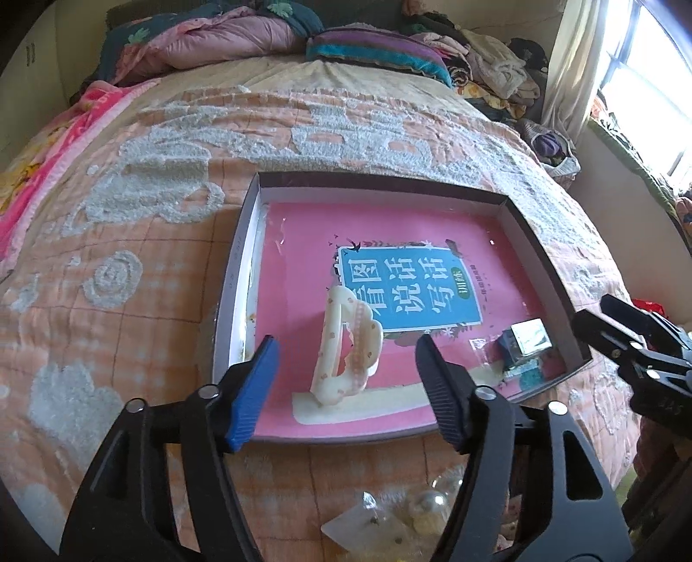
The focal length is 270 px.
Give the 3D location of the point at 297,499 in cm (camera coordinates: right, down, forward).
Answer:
(-3.0, 13.9, 12.0)

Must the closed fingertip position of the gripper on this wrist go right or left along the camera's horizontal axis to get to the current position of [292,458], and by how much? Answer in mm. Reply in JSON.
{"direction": "left", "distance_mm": 33}

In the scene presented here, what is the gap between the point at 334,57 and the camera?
0.751 metres

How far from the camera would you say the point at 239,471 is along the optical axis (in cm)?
12.4

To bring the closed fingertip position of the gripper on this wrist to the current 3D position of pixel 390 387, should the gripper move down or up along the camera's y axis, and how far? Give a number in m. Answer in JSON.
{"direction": "down", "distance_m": 0.043}

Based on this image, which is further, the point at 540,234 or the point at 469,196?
the point at 540,234

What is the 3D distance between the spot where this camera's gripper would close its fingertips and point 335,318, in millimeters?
38

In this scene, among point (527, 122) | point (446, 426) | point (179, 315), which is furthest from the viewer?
point (527, 122)

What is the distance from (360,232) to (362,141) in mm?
203

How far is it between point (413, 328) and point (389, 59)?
1052 millimetres

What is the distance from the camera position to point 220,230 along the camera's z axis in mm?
231

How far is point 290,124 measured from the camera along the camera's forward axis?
372mm

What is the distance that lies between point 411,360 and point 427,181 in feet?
0.626

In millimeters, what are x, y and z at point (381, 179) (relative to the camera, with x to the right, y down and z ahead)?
(37, -100, 263)

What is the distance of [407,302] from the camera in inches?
8.34

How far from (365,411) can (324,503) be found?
0.233 ft

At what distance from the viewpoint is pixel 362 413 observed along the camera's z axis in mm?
158

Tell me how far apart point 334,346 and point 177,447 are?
0.131 meters

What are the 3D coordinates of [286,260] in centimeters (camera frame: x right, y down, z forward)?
(-5.0, -1.3, 22.4)

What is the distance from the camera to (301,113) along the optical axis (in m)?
0.402

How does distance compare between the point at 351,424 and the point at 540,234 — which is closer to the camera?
the point at 351,424

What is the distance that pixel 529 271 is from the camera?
25.3 centimetres

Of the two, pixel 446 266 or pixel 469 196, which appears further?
pixel 469 196

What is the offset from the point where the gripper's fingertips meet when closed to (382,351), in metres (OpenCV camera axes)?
(0.027, 0.020, 0.056)

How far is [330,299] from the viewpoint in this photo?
0.578ft

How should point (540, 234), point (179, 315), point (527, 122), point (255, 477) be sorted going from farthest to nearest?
point (527, 122) → point (540, 234) → point (179, 315) → point (255, 477)

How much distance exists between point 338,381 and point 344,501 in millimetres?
85
